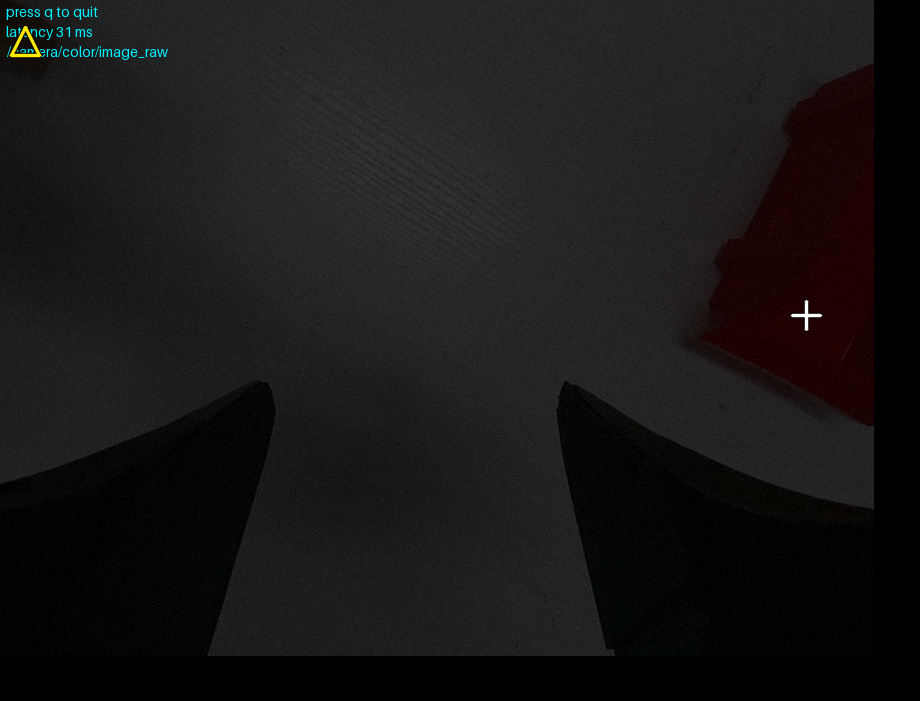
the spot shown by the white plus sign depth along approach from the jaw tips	0.136 m
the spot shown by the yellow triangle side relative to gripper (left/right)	left
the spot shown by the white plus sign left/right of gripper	right
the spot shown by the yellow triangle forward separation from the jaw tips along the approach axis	0.180 m
